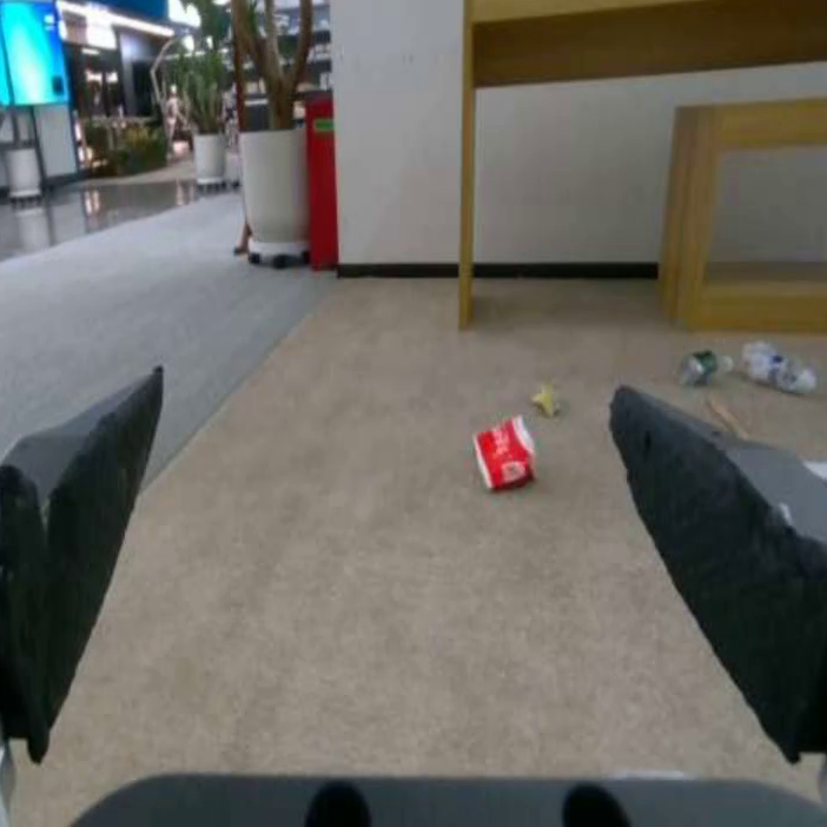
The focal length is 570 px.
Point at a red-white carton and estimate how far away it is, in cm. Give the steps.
Pixel: (505, 454)
Edges: (477, 462), (534, 446)
Size in the image = √((534 − 477)² + (462 − 446)²) = 59 px
Real size ≈ 10.3 cm
Depth = focal length × real size / size in the image = 570 × 10.3 / 59 = 99.5 cm
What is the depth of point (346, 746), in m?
0.620
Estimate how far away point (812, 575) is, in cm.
8.0
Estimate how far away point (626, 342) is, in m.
1.603
